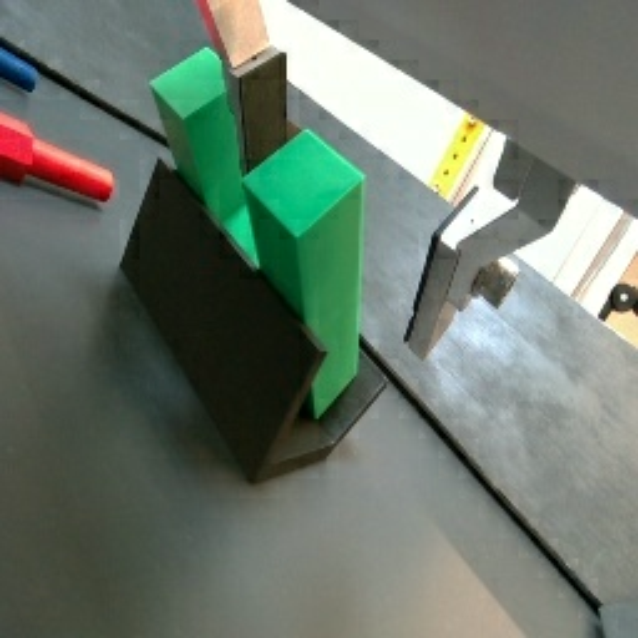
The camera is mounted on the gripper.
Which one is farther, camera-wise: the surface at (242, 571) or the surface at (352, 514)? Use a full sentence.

Between the surface at (242, 571) and the surface at (352, 514), the one lying at greater depth is the surface at (352, 514).

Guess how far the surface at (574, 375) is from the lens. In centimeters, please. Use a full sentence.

From the lens, the surface at (574, 375) is about 36.1 cm away.

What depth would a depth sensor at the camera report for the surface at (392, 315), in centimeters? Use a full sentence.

The surface at (392, 315) is at a depth of 39.6 cm.

